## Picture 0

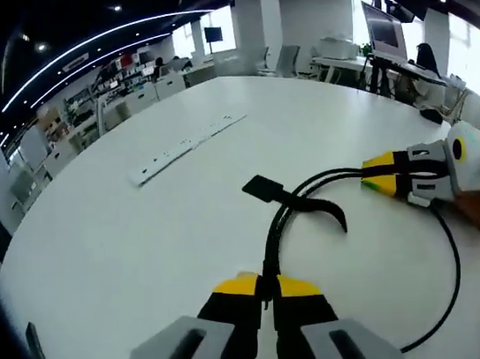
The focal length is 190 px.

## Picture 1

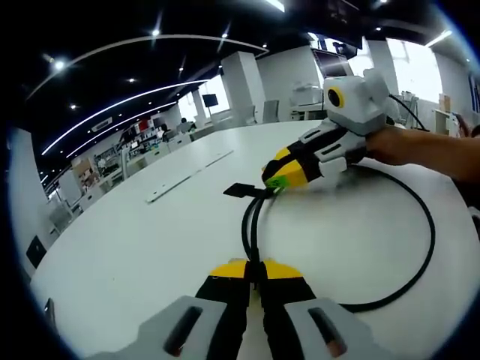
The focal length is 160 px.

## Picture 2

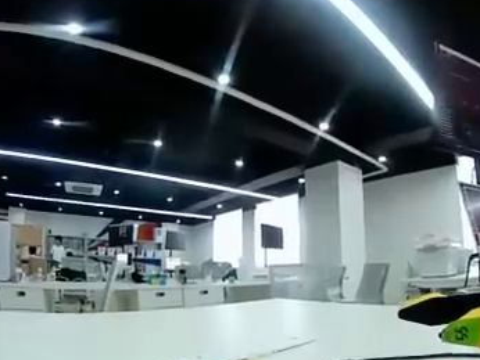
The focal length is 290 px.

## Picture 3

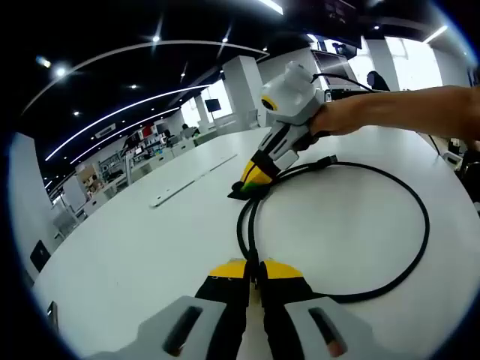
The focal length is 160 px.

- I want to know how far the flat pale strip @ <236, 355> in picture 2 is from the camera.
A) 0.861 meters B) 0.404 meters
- B
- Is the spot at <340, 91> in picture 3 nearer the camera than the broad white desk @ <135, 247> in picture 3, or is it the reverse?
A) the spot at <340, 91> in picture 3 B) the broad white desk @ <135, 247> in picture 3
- B
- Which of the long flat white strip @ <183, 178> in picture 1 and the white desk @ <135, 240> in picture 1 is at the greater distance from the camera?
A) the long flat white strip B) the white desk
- A
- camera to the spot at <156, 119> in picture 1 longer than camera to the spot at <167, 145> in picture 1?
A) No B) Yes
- B
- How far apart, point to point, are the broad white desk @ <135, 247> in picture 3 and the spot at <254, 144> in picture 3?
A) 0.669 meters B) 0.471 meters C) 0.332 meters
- B
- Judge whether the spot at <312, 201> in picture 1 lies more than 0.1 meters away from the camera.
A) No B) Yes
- B
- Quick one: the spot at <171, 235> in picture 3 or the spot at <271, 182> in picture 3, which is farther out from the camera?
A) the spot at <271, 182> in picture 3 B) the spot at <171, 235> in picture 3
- A
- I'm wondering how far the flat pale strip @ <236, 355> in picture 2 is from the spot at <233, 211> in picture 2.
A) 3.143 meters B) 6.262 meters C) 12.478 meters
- B
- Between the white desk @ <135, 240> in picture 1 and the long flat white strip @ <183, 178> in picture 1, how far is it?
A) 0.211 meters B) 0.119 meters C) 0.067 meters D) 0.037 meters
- A
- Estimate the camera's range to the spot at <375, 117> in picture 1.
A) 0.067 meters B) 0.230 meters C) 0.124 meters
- C
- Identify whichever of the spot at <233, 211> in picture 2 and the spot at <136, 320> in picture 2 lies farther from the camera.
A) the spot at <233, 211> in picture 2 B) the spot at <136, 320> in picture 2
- A
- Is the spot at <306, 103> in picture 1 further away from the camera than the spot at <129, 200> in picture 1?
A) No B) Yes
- B
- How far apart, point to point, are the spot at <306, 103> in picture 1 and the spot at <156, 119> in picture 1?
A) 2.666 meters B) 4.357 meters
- B
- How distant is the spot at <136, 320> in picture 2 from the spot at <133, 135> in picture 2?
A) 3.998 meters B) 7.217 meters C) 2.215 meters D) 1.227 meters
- A
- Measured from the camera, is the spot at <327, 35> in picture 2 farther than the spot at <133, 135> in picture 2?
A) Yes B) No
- B
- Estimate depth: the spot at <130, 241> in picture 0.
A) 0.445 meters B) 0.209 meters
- B
